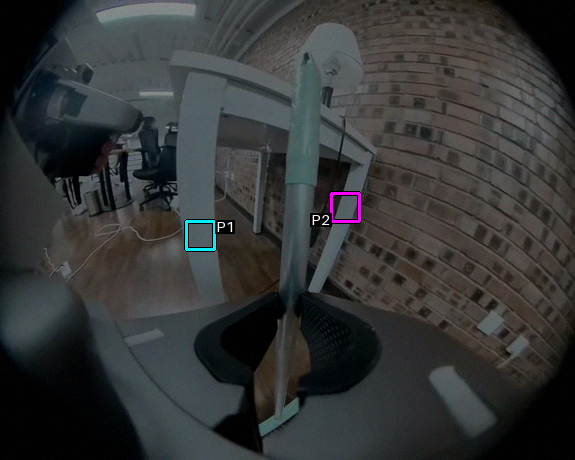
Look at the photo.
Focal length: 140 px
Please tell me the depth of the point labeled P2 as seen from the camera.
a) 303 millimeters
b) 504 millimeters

b

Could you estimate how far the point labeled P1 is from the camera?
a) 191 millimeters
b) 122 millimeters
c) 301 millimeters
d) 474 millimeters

a

